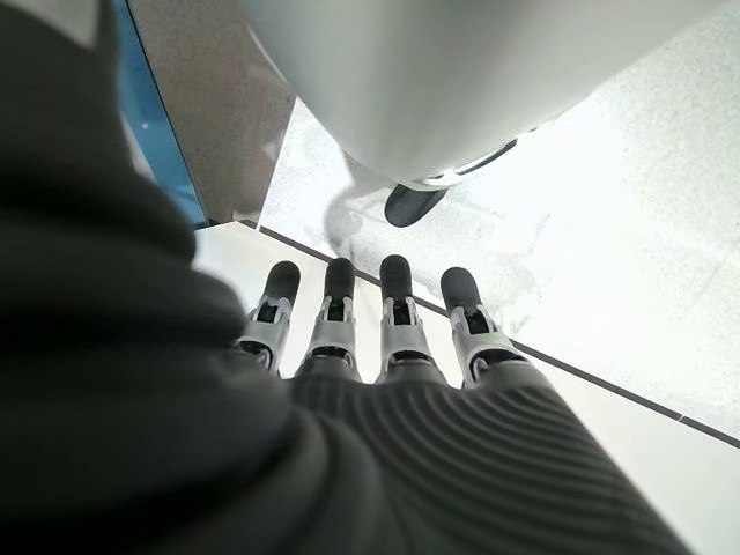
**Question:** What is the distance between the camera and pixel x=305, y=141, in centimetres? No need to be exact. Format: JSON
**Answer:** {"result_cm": 61}

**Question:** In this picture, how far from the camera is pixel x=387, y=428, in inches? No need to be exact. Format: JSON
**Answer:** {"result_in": 3}

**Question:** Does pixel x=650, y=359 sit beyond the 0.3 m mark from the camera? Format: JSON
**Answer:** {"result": true}

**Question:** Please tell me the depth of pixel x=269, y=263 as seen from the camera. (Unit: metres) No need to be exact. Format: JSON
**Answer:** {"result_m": 0.49}

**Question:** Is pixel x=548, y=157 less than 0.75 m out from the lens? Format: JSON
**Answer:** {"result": true}

